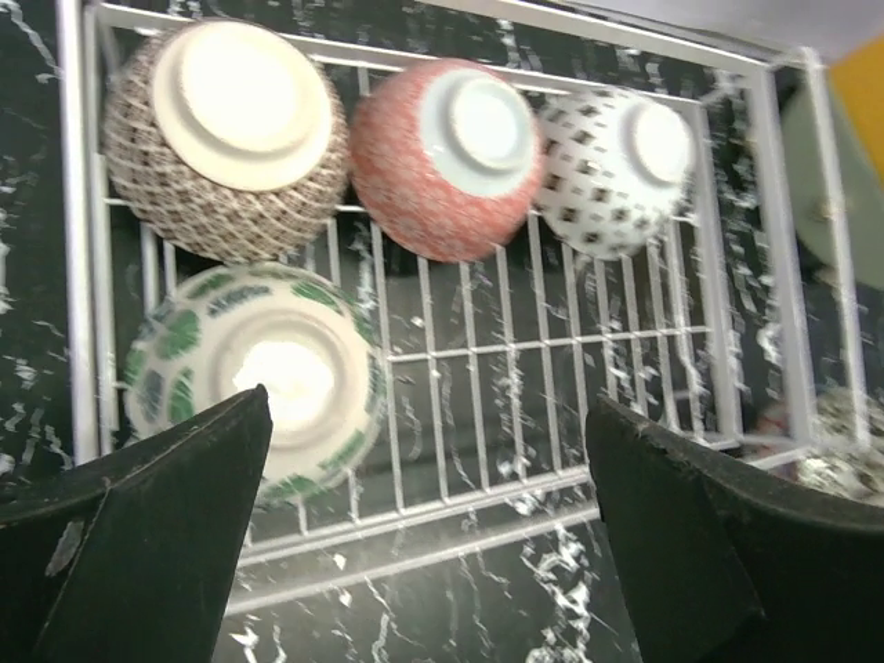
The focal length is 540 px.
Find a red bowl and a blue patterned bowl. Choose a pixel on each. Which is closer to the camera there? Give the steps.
Red bowl: at (446, 144), depth ≈ 26.6 cm
Blue patterned bowl: at (268, 323), depth ≈ 22.0 cm
Depths: 22.0 < 26.6
Closer to the camera: blue patterned bowl
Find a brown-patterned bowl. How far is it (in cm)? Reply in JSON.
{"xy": [225, 125], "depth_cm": 21.2}
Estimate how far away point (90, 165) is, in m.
0.241
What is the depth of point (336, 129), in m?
0.251
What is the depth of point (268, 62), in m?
0.222
